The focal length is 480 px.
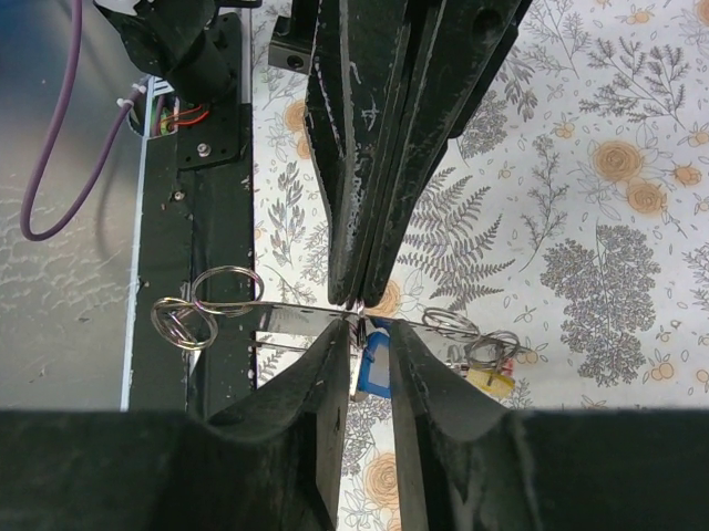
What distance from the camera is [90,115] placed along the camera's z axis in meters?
0.574

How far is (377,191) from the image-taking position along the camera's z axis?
0.423 ft

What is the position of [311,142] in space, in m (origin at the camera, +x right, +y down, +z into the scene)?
(-0.015, -0.043, 0.166)

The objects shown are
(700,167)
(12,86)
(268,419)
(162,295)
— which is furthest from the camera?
(12,86)

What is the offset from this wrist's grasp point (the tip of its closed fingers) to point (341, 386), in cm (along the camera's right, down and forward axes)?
(-0.8, 1.1, -2.5)

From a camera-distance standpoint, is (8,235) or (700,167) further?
(8,235)

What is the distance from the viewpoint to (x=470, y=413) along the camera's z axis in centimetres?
7.6

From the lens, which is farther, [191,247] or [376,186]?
[191,247]

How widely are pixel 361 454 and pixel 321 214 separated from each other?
217 millimetres

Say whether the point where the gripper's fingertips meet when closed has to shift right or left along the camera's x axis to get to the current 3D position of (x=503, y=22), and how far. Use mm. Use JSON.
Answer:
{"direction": "right", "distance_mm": 33}

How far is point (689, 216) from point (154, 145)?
0.523 m

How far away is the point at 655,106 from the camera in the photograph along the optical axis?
1.351ft

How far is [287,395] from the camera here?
8.8cm

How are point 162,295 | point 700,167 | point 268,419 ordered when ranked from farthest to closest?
point 162,295 → point 700,167 → point 268,419

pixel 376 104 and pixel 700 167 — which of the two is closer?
pixel 376 104

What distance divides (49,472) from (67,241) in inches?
22.30

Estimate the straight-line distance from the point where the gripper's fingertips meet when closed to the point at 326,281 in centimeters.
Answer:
28.5

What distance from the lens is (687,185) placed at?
0.383 m

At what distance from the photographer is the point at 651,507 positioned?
0.094 ft

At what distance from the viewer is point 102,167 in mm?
535

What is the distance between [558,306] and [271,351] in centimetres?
24.5

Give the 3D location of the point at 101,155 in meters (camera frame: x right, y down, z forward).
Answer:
(-0.278, -0.121, 0.534)

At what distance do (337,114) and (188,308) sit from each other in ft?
1.143

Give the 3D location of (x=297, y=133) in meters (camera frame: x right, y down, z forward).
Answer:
(-0.058, -0.136, 0.494)

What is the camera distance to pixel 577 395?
1.161 ft

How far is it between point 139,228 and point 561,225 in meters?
0.410

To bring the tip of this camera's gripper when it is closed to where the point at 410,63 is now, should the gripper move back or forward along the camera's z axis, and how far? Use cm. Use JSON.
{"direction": "back", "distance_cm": 2.6}
